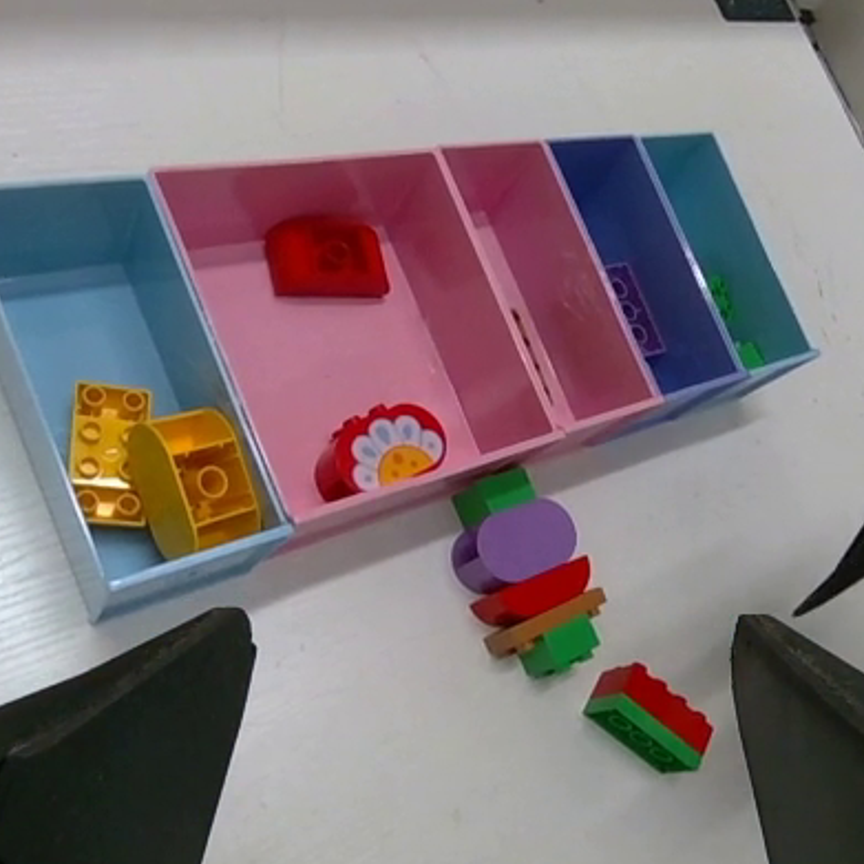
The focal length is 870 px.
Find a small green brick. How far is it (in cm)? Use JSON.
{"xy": [502, 491], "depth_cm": 46.5}
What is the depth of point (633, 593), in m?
0.528
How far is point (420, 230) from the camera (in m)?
0.478
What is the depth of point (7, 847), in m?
0.081
